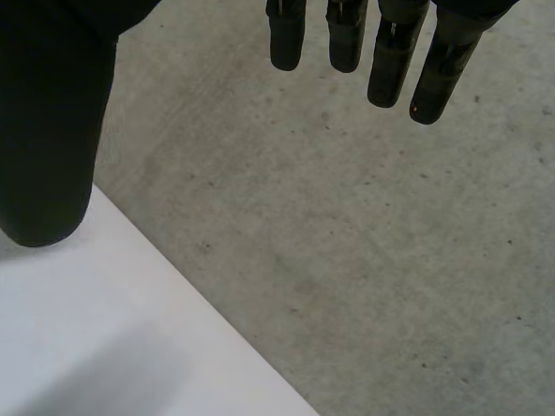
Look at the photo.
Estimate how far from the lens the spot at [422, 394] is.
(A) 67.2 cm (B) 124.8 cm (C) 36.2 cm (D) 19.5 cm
(A)
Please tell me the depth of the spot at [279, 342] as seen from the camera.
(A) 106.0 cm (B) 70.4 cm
(B)
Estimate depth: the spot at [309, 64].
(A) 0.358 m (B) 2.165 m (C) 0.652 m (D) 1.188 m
(C)
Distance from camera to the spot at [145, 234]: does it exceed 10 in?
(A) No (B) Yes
(B)
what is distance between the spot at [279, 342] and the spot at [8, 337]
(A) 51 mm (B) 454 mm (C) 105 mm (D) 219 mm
(B)
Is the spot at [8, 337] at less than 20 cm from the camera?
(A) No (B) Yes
(A)
